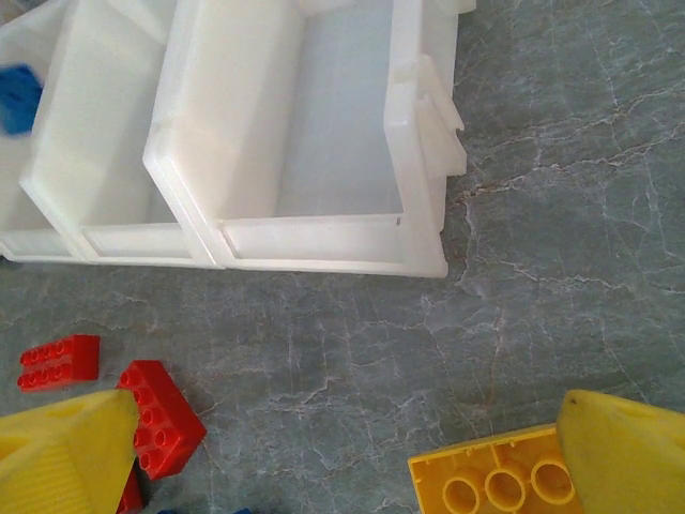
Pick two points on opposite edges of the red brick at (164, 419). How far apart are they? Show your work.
True size ≈ 6.9 cm
Edge pixels: (147, 360), (179, 470)
Size in pixels = sqrt((179 - 147)^2 + (470 - 360)^2) = 115 px
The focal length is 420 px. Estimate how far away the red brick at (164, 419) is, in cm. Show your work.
Depth = focal length * true size / size in pixels = 420 * 6.9 / 115 = 25.2 cm
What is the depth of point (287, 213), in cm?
24.3
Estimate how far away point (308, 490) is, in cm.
20.1
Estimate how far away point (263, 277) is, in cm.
24.5
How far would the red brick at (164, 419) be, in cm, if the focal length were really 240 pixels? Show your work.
Depth = focal length * true size / size in pixels = 240 * 6.9 / 115 = 14.4 cm
